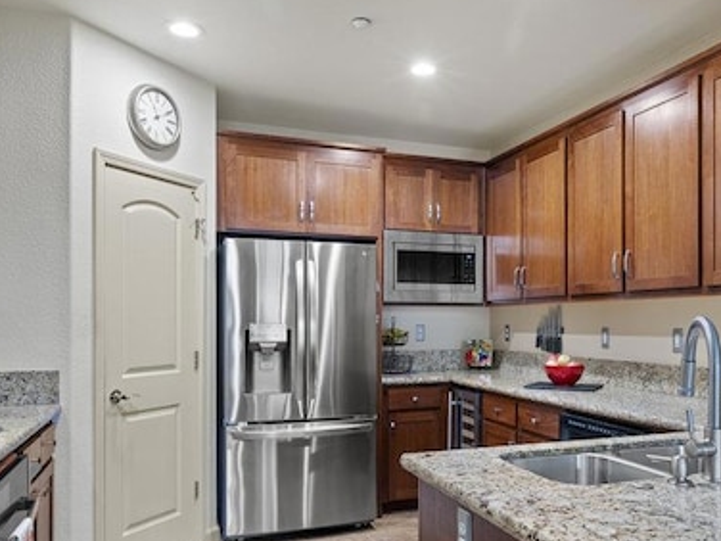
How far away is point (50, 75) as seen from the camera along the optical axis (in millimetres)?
3166

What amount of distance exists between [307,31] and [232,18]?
0.33 metres

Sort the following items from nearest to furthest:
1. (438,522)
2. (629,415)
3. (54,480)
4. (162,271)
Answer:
(438,522) < (629,415) < (54,480) < (162,271)

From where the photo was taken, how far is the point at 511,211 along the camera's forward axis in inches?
168

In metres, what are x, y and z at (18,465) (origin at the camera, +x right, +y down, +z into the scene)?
(-1.09, 0.63, 2.25)

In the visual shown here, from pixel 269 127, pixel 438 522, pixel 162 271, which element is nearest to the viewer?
pixel 438 522

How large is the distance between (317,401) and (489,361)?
1.47 m

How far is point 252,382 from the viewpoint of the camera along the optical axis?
3785 millimetres

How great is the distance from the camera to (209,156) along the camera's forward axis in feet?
12.9

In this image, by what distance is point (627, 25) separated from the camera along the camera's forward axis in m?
2.97

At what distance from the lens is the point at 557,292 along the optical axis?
3640 millimetres

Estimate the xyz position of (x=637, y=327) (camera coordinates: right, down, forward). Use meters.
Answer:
(1.51, 0.31, 3.50)

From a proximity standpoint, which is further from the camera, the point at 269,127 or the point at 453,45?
the point at 269,127

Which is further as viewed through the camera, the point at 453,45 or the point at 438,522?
the point at 453,45

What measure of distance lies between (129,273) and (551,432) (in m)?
2.18

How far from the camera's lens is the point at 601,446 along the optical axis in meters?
1.78

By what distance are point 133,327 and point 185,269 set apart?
0.46 m

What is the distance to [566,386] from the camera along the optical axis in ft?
11.4

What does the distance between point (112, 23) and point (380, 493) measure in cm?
294

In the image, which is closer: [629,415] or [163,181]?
[629,415]

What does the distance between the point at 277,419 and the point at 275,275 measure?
2.66 feet

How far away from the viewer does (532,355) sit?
444 centimetres

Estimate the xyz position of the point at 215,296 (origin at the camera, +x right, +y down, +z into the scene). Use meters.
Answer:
(-0.80, 0.15, 3.88)
